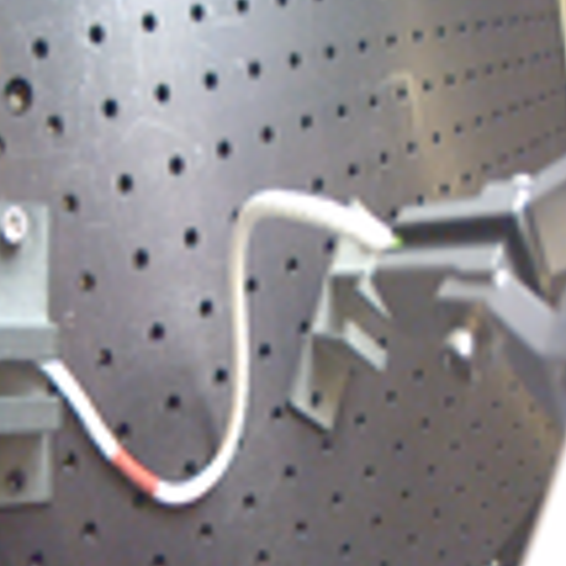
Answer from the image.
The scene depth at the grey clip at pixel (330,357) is 29 cm.
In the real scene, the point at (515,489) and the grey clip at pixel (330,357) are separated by 22 cm, point to point.
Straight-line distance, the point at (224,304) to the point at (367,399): 10 cm.
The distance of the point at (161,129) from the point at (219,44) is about 4 cm.
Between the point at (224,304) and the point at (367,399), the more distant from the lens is the point at (367,399).
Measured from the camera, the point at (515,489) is 40 cm away.
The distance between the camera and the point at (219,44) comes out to 25 cm.
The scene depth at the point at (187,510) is 24 cm.
